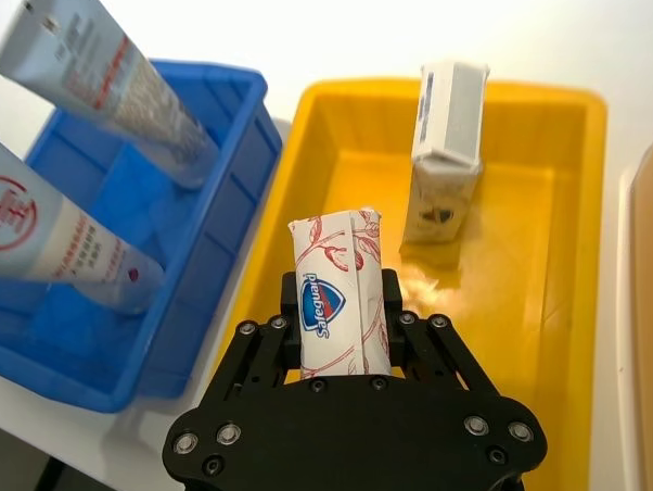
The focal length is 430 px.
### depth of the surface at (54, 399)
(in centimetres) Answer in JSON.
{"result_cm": 24.6}

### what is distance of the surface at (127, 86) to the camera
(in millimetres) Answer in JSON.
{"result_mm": 261}

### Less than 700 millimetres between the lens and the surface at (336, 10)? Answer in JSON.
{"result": true}

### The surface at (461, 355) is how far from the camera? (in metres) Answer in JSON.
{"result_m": 0.145}

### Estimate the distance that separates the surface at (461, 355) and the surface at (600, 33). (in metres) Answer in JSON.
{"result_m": 0.331}

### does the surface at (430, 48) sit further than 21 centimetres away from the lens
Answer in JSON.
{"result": true}

